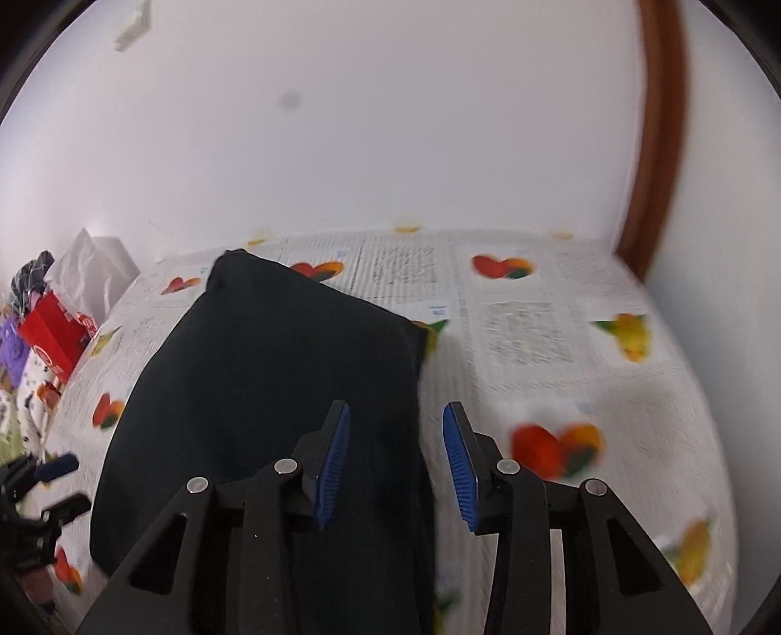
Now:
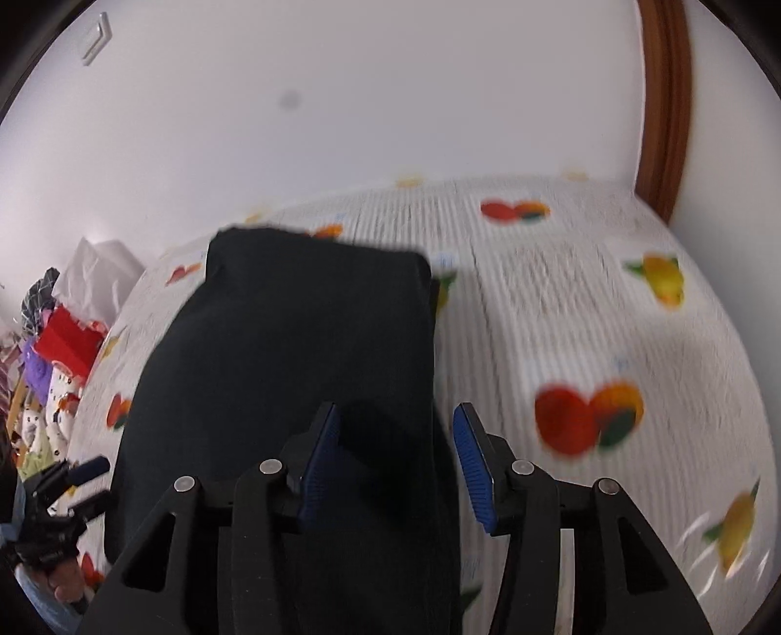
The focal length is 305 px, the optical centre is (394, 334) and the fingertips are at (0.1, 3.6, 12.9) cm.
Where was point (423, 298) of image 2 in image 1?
[415, 337]
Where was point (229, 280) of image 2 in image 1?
[230, 300]
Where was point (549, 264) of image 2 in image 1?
[530, 317]
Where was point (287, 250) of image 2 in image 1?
[289, 279]
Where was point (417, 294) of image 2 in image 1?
[410, 332]
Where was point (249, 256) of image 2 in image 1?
[251, 279]
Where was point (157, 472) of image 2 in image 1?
[148, 476]
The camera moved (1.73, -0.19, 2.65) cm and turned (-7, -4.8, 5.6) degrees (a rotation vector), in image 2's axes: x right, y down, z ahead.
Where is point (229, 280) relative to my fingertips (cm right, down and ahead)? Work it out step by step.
In image 1: (230, 300)
Lens distortion: too large to triangulate
Depth ≈ 26.6 cm
Right of the camera ≈ -16.3 cm
Down from the camera ≈ -5.3 cm
From the fingertips = (right, down, depth) − fingertips = (-16.3, -5.3, 26.6) − (0.1, 3.6, 12.9) = (-16.4, -8.9, 13.7) cm
Between the fingers? no
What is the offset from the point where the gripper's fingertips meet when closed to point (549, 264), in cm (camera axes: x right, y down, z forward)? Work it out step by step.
In image 1: (530, 317)
Lens distortion: too large to triangulate
Depth ≈ 25.2 cm
Right of the camera ≈ 14.4 cm
Down from the camera ≈ -6.5 cm
From the fingertips = (right, down, depth) − fingertips = (14.4, -6.5, 25.2) − (0.1, 3.6, 12.9) = (14.3, -10.1, 12.3) cm
Between the fingers? no
